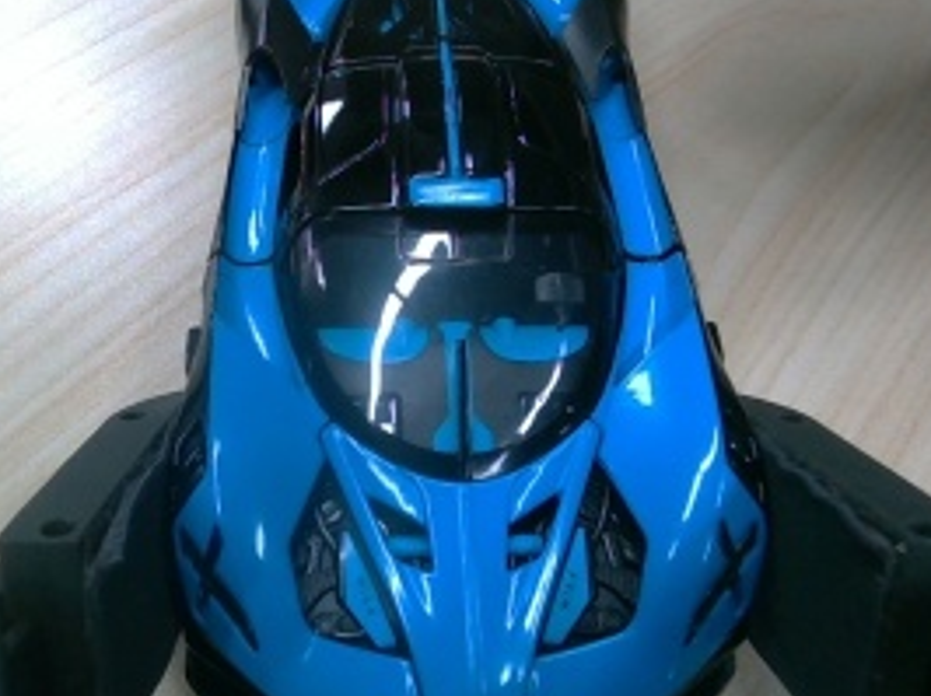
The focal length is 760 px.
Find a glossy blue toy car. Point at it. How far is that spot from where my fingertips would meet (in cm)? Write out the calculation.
Where the fingertips would meet: pixel (443, 439), depth: about 11.2 cm
Glossy blue toy car: pixel (470, 526), depth: about 7.3 cm
Ahead = object depth - fingertip depth = 7.3 - 11.2 = -3.9 cm
Right of the fingertips: about -0.1 cm
Down from the fingertips: about 0.6 cm
Total distance = sqrt(ahead^2 + right^2 + down^2) = sqrt((-3.9)^2 + (-0.1)^2 + 0.6^2) = 3.9 cm
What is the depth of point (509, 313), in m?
0.079
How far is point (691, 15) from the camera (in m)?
0.167
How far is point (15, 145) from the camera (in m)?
0.146
